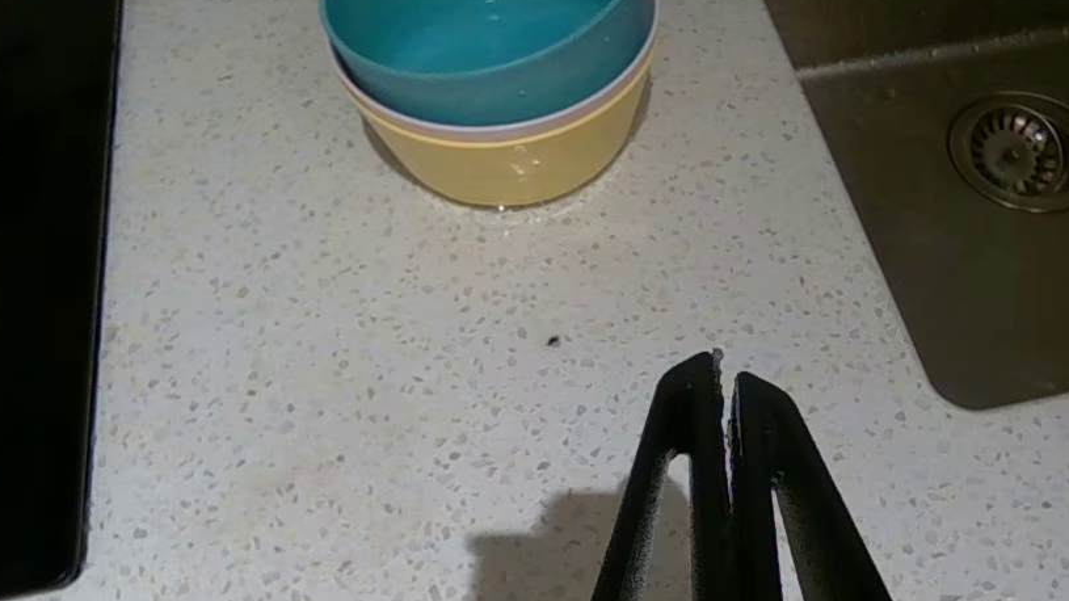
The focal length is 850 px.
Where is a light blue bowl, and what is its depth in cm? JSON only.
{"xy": [483, 30], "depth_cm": 34.1}
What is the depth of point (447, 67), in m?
0.340
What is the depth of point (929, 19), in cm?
64.6
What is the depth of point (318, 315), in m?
0.312
